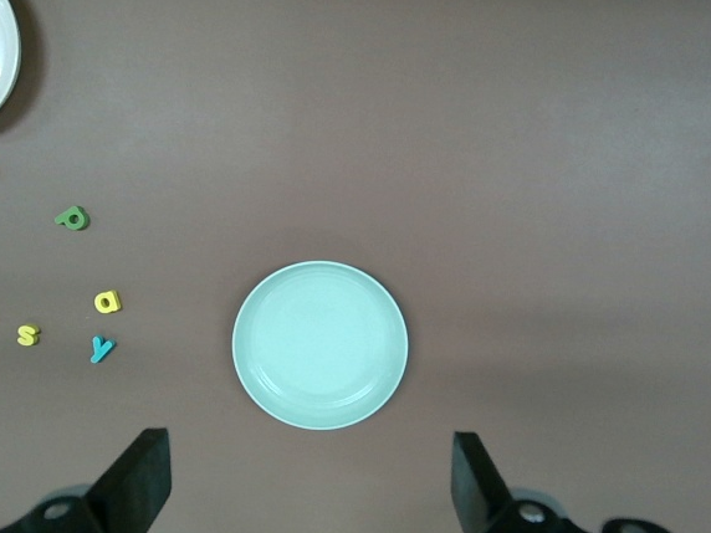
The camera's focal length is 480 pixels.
The green plate at (320, 344): less than 300 mm from camera? Yes or no?
No
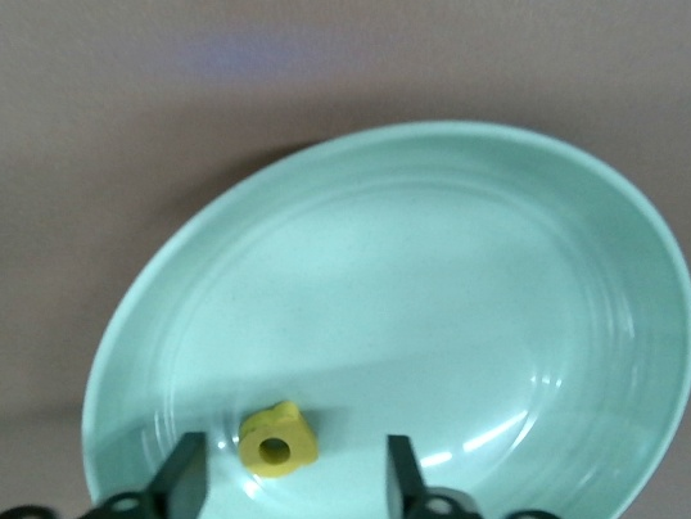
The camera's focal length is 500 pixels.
The green plate at (496, 290): less than 99 mm from camera? Yes or no?
No
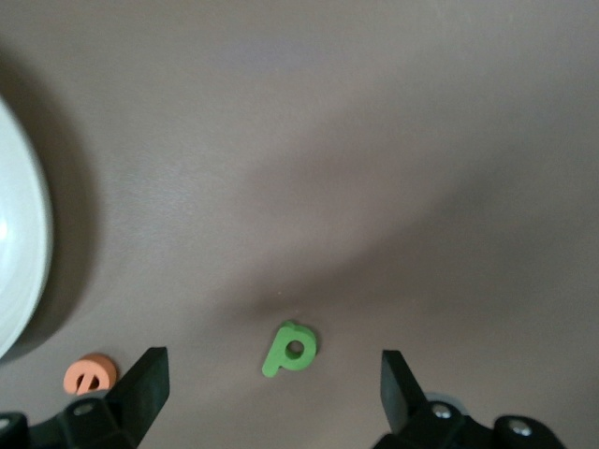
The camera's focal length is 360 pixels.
The dark green letter at (289, 346): less than 100 mm from camera? Yes or no?
No
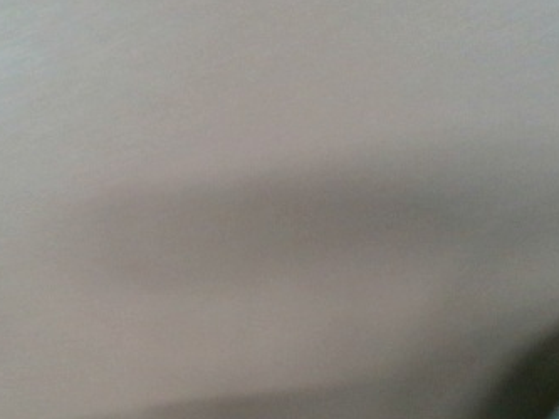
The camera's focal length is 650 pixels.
The point at (380, 0): less than 300 mm from camera? Yes or no?
Yes
